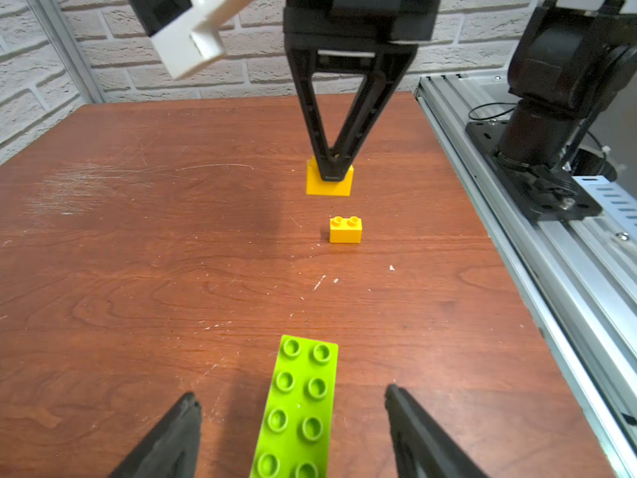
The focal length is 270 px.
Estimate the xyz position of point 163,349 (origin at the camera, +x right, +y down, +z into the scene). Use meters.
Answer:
(-0.128, 0.085, 0.207)

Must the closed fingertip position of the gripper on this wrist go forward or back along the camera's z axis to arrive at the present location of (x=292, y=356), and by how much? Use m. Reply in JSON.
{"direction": "forward", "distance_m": 0.040}

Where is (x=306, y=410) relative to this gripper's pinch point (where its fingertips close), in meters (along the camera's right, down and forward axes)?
(0.002, 0.019, 0.025)

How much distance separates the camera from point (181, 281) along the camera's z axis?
248 mm

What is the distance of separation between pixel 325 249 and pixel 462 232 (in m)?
0.142

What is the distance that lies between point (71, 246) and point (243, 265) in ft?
0.686

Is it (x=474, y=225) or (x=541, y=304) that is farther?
(x=474, y=225)

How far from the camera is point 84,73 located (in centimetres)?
55.1

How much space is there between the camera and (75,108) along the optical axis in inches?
21.57

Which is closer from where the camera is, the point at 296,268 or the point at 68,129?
the point at 296,268

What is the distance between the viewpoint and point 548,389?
0.645 feet

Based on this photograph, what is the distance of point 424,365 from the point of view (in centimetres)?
20.4

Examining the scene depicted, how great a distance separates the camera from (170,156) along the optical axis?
0.400 m

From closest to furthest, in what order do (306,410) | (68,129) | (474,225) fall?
(306,410), (474,225), (68,129)

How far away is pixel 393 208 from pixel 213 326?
0.221m

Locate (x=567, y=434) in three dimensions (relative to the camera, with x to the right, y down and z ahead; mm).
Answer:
(157, 116, 180)

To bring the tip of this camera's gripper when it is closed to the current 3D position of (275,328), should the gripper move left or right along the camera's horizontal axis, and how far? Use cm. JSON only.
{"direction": "left", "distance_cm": 2.9}

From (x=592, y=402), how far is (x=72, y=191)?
1.915 ft

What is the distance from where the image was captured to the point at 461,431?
178 mm

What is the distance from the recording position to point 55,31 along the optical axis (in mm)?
496

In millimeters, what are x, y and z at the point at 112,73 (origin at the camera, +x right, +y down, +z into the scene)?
(-463, -346, 571)

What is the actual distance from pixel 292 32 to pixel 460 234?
0.792 ft

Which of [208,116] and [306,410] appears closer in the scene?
[306,410]

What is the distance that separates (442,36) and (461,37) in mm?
35

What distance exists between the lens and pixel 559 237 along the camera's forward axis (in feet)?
0.948

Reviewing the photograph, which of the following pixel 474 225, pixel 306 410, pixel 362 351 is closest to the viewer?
pixel 306 410

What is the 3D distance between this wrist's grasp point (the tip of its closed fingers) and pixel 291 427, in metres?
0.032
